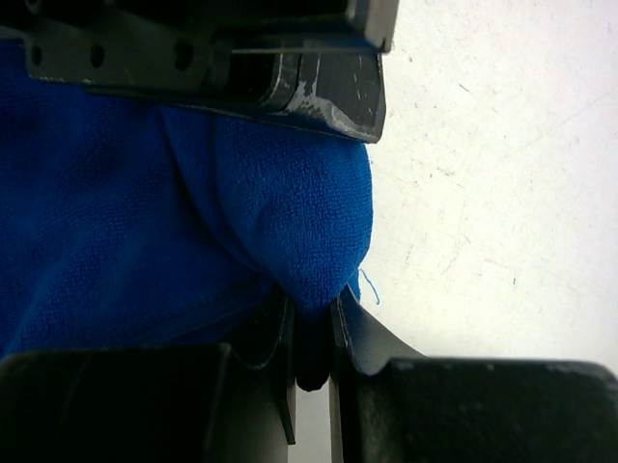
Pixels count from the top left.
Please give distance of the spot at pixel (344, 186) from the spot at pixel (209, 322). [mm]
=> 68 mm
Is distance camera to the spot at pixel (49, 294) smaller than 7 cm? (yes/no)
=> No
